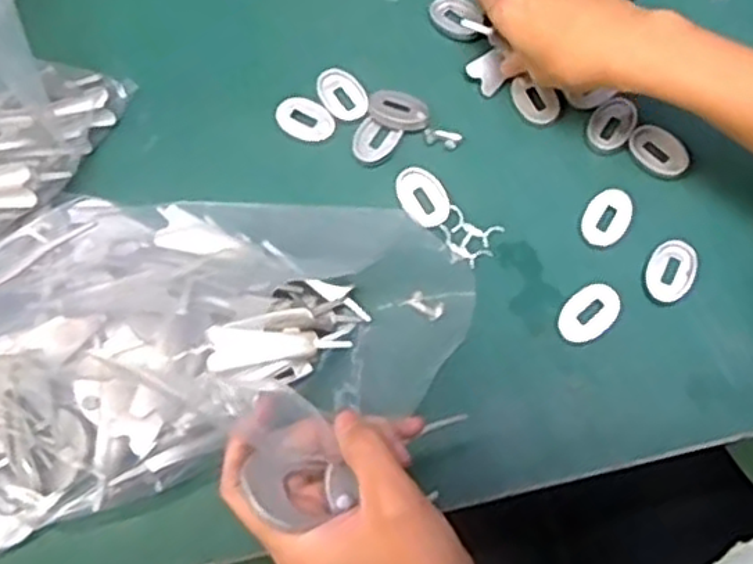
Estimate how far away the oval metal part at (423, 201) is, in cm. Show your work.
Edge pixels: (399, 174), (447, 220)
Real span ≈ 4.0 cm
Apparent span = √((447 - 399)² + (220 - 174)²) = 66 px
Focal length ≈ 840 px
Distance from the camera = focal length × real span / apparent span = 840 × 4.0 / 66 = 50.9 cm
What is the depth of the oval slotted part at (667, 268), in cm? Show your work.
Edge pixels: (670, 240), (670, 304)
Real span ≈ 3.7 cm
Apparent span = 304 - 240 = 64 px
Distance from the camera = focal length × real span / apparent span = 840 × 3.7 / 64 = 48.6 cm
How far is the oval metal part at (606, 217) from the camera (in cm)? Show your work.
Edge pixels: (608, 188), (608, 247)
Real span ≈ 3.5 cm
Apparent span = 247 - 188 = 59 px
Distance from the camera = focal length × real span / apparent span = 840 × 3.5 / 59 = 49.8 cm
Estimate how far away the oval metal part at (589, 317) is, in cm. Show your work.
Edge pixels: (561, 337), (617, 293)
Real span ≈ 4.1 cm
Apparent span = √((617 - 561)² + (337 - 293)²) = 71 px
Distance from the camera = focal length × real span / apparent span = 840 × 4.1 / 71 = 48.5 cm
